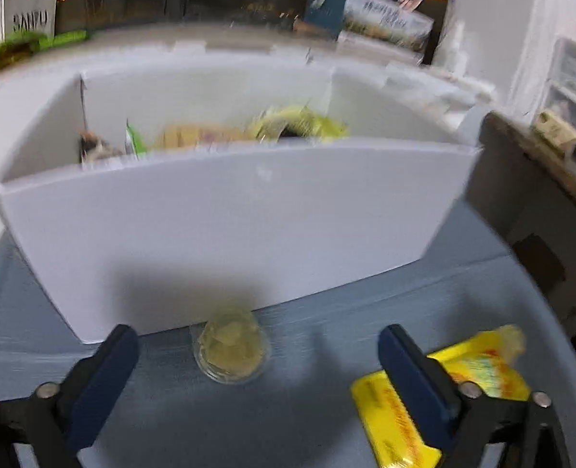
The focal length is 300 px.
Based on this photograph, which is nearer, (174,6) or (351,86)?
(351,86)

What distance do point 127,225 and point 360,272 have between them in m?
0.165

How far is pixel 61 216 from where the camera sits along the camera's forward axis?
8.6 cm

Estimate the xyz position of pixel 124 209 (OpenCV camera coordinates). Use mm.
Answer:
(-60, -10, 97)

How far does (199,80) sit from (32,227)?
0.222 meters

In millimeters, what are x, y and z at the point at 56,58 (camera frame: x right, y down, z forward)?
(-293, -236, 244)

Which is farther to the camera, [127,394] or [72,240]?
[127,394]

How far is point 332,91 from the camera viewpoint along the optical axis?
1.041ft

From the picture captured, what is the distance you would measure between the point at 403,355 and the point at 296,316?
108mm

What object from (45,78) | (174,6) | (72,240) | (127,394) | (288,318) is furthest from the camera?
(174,6)

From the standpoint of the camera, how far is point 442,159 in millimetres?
163

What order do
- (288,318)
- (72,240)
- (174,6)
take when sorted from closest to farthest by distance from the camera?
(72,240) < (288,318) < (174,6)

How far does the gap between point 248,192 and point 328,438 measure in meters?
0.136

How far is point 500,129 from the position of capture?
49.3 cm

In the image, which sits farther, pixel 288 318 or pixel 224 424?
pixel 288 318

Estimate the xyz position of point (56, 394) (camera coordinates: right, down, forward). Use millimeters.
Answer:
(-63, 45, 54)

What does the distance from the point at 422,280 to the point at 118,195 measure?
0.776ft

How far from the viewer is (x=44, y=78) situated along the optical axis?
9.14 inches

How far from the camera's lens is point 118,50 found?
0.849 feet

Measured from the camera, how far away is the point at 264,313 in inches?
7.42

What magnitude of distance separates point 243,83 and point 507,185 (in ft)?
2.925

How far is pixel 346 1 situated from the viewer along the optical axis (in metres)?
0.536

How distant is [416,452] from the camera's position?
4.82 inches
